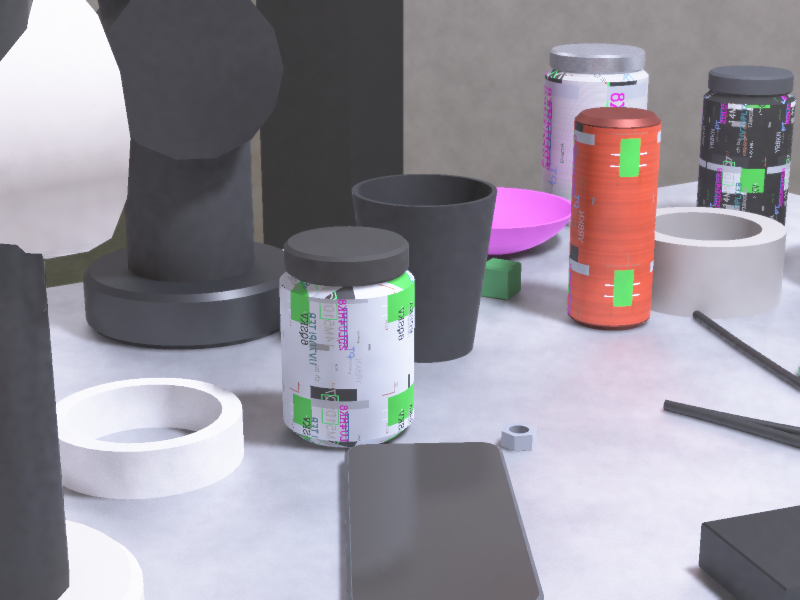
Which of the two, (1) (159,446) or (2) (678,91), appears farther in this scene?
(2) (678,91)

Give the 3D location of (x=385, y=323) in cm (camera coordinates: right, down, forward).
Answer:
(-0.7, 1.2, 68.0)

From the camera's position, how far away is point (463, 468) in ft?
2.15

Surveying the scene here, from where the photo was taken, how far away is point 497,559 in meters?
0.57

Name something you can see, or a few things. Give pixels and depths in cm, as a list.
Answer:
- can (613, 217): 84.6 cm
- nut (518, 437): 69.2 cm

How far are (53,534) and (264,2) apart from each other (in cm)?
219.3

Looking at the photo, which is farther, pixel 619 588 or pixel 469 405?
pixel 469 405

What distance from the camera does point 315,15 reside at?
2423mm

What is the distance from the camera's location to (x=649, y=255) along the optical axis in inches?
34.04

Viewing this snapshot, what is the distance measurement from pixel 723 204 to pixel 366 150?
1.42 metres

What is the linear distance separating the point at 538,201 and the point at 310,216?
1.49 m

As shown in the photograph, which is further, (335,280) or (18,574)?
(335,280)

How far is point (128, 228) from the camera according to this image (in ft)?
2.85

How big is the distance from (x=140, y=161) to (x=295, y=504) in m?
0.29

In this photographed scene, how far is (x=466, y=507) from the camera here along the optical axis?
0.62m

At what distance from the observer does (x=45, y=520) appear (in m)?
0.47

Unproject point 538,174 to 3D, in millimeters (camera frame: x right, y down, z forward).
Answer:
(349, -317, 3497)

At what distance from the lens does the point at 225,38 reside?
0.80 metres
